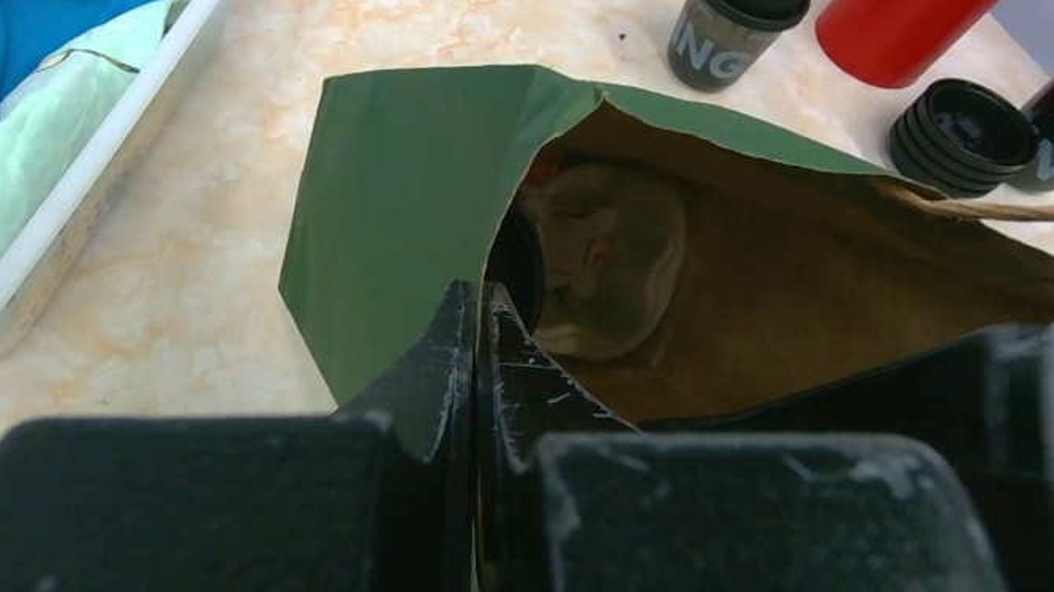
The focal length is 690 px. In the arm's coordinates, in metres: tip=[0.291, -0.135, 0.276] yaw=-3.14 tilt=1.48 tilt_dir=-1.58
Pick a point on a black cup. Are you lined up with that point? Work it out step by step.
Black cup: pixel (748, 3)
Where the gripper would land if lowered straight down: (397, 528)
Gap right in the image ~ 0.216 m
Gap up in the image ~ 0.330 m
Image right, in the arm's axes = (cos(yaw), sin(yaw)) = (cos(-3.14), sin(-3.14)) = (-1.000, -0.002)
Image up, in the arm's axes = (-sin(yaw), cos(yaw)) = (0.002, -1.000)
Move = gap right * image right + gap up * image up = 0.216 * (-1.000, -0.002) + 0.330 * (0.002, -1.000) = (-0.215, -0.330) m
Goal = tip + move = (0.291, -0.135) + (-0.215, -0.330) = (0.076, -0.465) m
Distance to move = sqrt((-0.215)**2 + (-0.330)**2) = 0.394 m
Lined up (within 0.02 m)? 0.394 >= 0.02, so no
